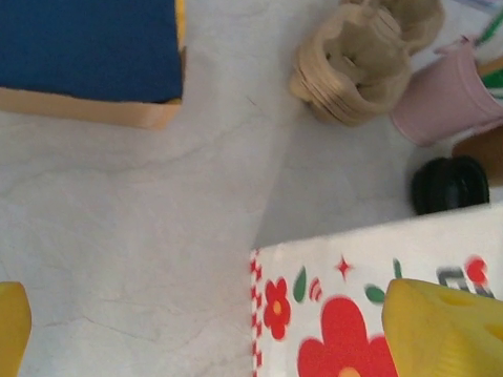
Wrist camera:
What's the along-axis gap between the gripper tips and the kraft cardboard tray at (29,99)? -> 23.0cm
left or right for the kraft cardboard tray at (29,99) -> left
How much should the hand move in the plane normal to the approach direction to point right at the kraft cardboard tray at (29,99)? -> left by 13.2cm / down by 3.2cm
